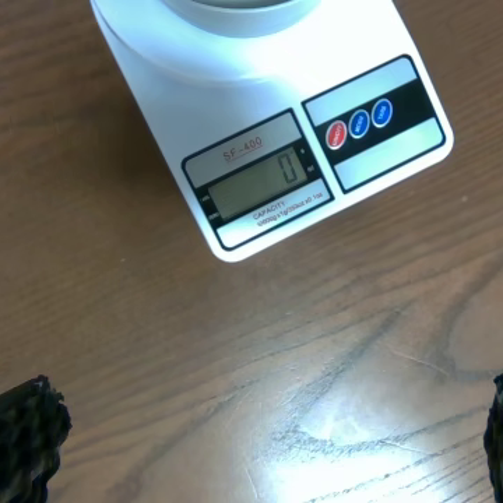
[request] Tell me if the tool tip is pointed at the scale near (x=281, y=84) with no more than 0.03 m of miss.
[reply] no
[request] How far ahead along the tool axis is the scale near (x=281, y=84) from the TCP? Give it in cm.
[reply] 19 cm from the fingertips.
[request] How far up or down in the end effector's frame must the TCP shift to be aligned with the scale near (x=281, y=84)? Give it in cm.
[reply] Move 5 cm up.
